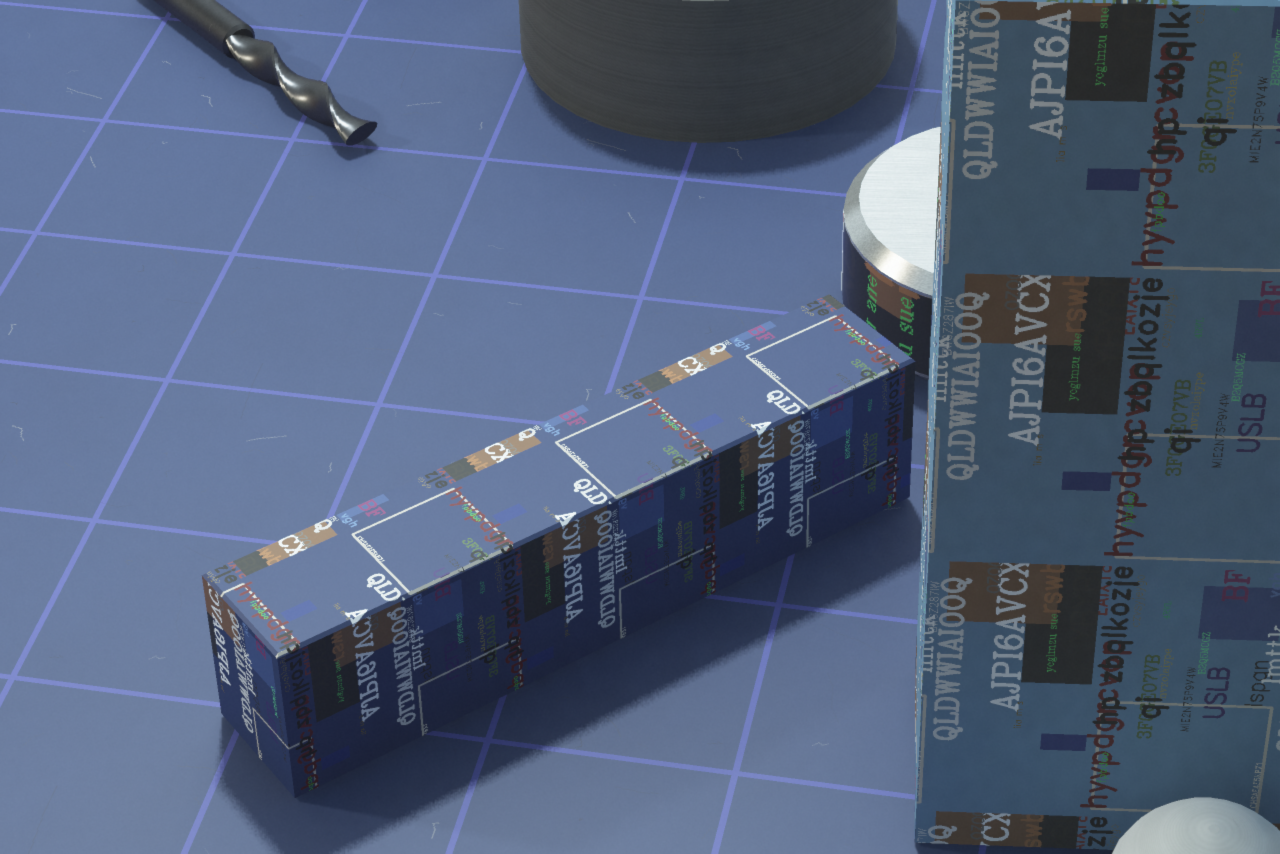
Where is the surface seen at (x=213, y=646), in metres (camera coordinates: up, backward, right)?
(-0.050, -0.730, -0.098)

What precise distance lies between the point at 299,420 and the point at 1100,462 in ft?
0.874

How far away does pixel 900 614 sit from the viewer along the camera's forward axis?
0.768m

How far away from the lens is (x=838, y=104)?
0.937m

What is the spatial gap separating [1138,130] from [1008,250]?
0.117ft

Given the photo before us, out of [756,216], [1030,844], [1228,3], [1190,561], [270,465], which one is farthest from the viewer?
[756,216]

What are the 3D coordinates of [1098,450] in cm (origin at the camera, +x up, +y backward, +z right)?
(-0.5, -63.4, 9.1)

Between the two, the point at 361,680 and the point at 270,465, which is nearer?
the point at 361,680

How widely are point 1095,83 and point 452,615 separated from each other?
217 millimetres

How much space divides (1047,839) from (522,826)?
0.117 m

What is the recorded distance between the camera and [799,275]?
876mm

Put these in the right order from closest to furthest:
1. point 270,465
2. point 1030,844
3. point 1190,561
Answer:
1. point 1190,561
2. point 1030,844
3. point 270,465

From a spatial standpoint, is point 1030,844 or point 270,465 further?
point 270,465

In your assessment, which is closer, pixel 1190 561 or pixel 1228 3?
pixel 1228 3

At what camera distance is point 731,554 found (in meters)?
0.770

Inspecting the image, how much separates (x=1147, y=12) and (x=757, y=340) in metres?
0.225

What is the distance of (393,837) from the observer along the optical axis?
2.340ft

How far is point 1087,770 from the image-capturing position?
2.263ft

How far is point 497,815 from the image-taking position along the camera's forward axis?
71.8 centimetres

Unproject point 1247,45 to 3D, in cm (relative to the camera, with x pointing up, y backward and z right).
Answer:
(6.9, -57.3, 11.0)

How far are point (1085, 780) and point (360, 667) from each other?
163 millimetres

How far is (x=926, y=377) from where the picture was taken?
32.79 inches

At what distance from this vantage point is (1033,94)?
582 millimetres
